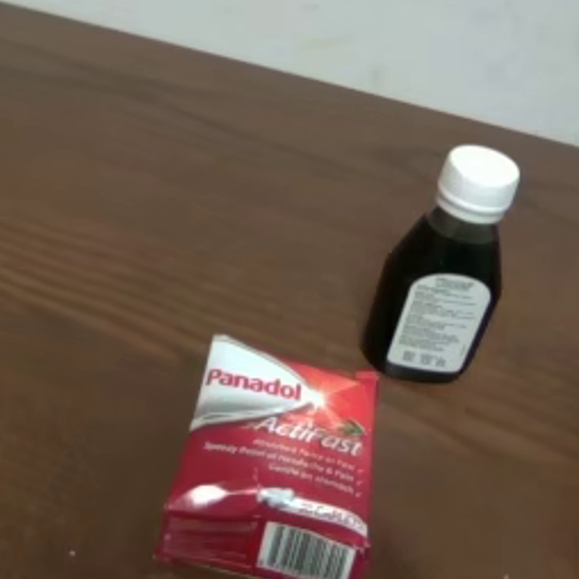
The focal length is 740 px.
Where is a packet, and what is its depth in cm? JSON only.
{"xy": [274, 477], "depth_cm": 25.2}
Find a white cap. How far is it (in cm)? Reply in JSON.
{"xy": [477, 181], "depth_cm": 29.2}
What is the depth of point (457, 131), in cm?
58.1
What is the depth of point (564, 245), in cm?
46.7
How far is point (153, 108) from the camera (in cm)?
54.0
